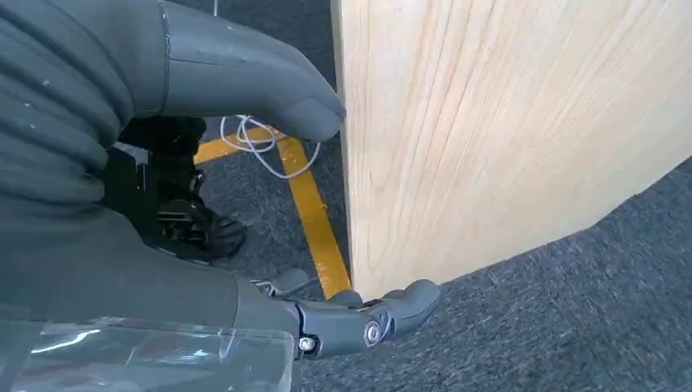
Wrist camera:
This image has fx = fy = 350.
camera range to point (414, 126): 0.251 m
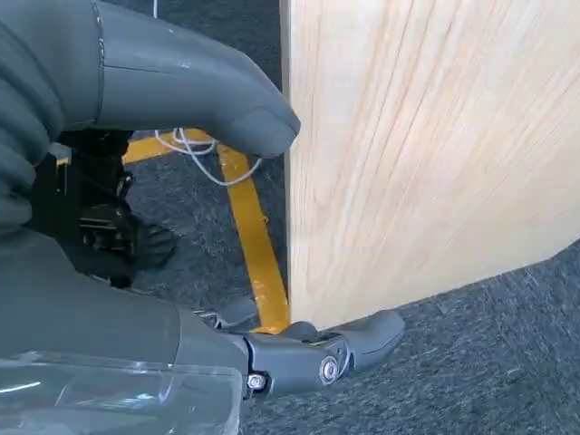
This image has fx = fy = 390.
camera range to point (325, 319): 0.663 m
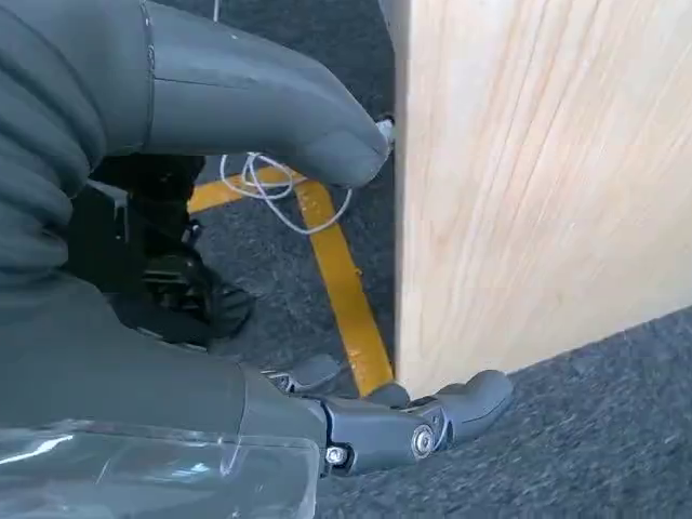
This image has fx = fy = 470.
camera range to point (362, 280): 0.819 m
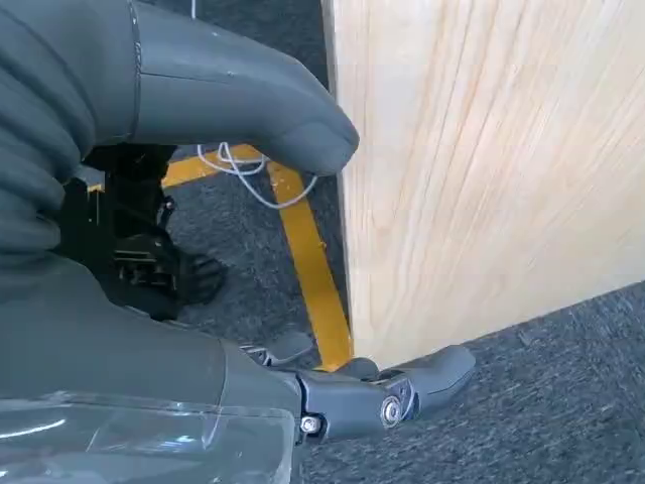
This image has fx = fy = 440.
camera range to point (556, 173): 0.309 m
